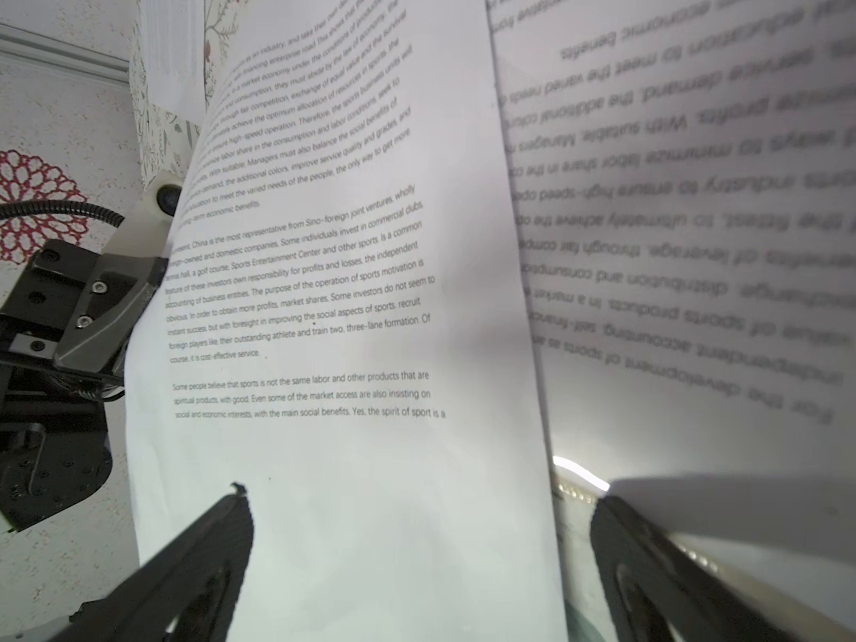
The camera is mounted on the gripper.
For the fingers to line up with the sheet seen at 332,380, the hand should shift 3.7 centimetres to the left.
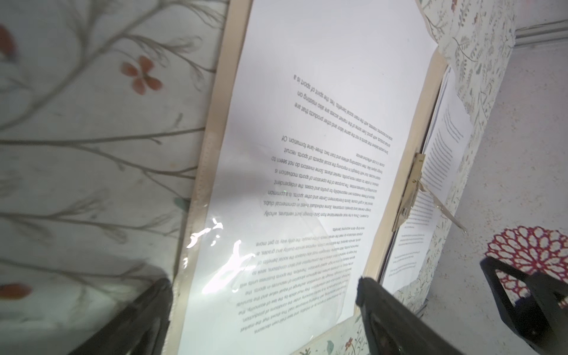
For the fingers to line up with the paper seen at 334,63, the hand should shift 4.5 centimetres to the right.
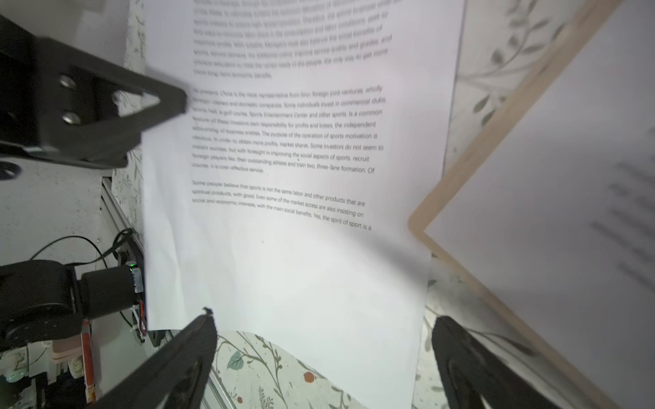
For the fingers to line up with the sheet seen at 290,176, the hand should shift 2.4 centimetres to the left.
